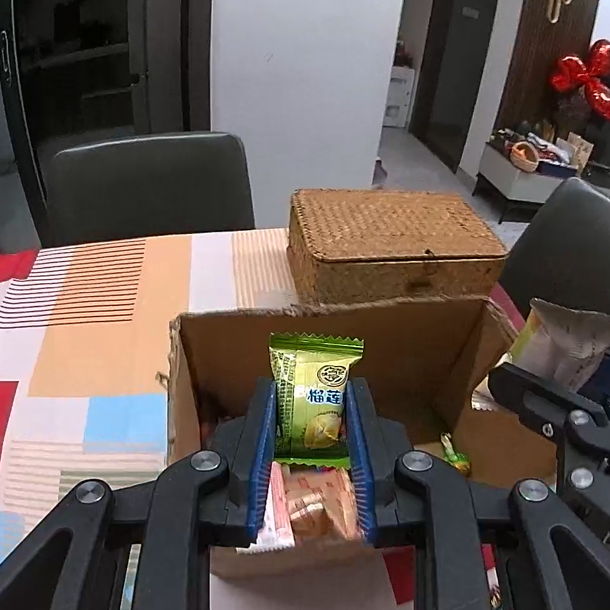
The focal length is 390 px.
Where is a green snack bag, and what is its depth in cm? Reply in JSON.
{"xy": [309, 365], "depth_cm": 12.5}
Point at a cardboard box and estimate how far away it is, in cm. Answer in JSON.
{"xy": [427, 351], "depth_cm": 30.5}
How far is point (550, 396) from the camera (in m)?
0.116
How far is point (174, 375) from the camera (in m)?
0.204
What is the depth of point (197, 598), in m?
0.045
